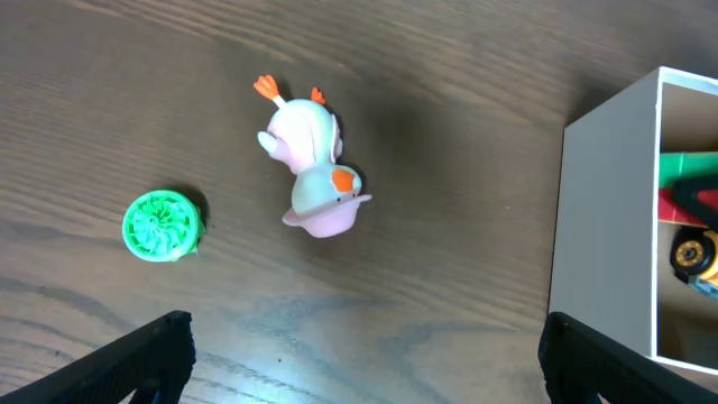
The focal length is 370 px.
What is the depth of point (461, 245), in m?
0.304
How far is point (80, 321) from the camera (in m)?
0.264
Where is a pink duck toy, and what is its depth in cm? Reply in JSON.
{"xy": [300, 140], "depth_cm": 26.0}
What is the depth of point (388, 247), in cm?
29.7
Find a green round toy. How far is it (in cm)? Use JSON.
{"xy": [163, 228], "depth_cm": 25.7}
